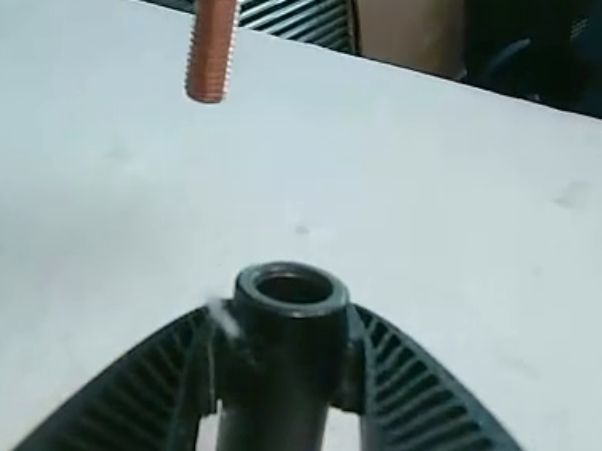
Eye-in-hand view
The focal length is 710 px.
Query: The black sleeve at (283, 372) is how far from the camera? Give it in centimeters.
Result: 12.1 cm
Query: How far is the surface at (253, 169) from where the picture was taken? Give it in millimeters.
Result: 400 mm
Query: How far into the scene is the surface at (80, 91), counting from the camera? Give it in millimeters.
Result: 487 mm
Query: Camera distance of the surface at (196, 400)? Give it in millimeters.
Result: 116 mm
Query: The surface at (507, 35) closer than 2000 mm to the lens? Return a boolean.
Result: true
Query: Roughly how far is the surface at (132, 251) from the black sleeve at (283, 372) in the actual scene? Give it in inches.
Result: 9.3 in
